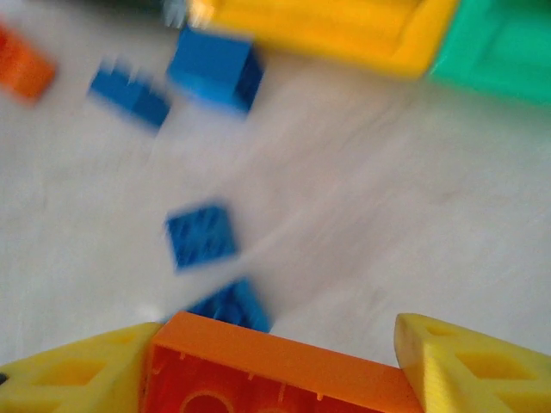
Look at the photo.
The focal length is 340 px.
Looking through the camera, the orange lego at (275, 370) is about 0.073 metres away.
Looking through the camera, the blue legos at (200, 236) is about 0.179 metres away.
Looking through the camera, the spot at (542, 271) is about 0.164 metres away.
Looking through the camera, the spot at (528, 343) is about 0.164 metres away.
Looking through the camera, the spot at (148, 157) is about 0.211 metres away.
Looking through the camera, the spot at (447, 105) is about 0.178 metres away.
